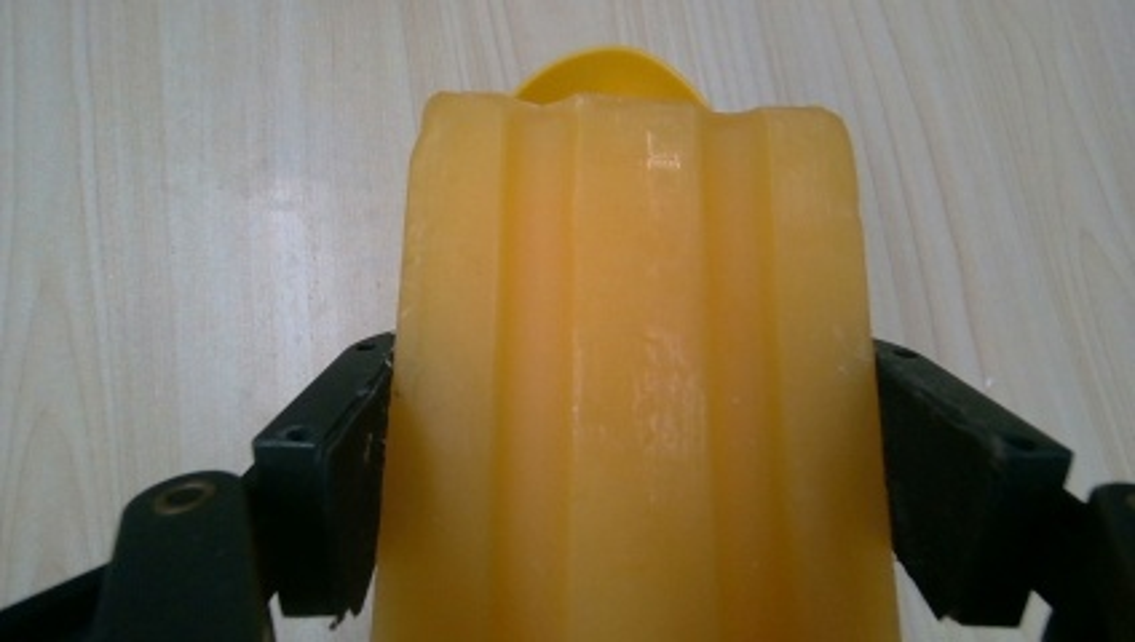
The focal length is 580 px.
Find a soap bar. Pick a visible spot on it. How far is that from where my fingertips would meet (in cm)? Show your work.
Where the fingertips would meet: pixel (612, 354), depth ≈ 11.2 cm
Soap bar: pixel (633, 493), depth ≈ 7.4 cm
Ahead = object depth − fingertip depth = 7.4 − 11.2 = -3.8 cm
Right of the fingertips ≈ 0.0 cm
Down from the fingertips ≈ 1.5 cm
Straight-line distance = √(ahead² + right² + down²) = √((-3.8)² + 0.0² + 1.5²) = 4.1 cm
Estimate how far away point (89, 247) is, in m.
0.19
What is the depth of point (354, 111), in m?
0.20
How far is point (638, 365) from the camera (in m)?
0.08
